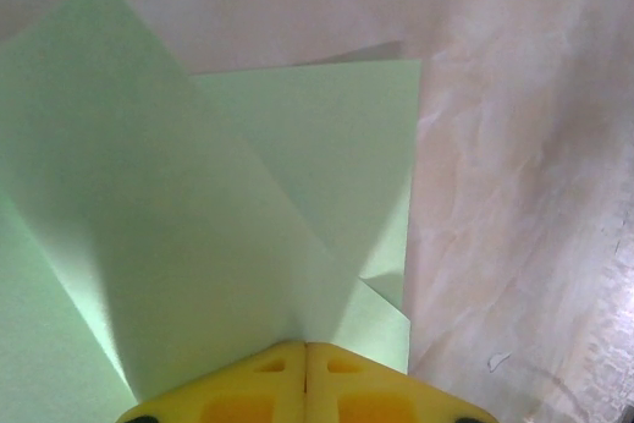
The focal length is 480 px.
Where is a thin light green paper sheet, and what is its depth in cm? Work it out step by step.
Location: (182, 253)
Edges: (81, 314), (256, 158)
Apparent span = sqrt((256 - 81)^2 + (314 - 158)^2) = 234 px
Actual span: about 3.4 cm
Depth = focal length * actual span / apparent span = 480 * 3.4 / 234 = 7.0 cm
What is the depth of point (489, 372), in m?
0.162
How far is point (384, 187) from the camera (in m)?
0.099
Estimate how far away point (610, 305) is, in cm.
25.1
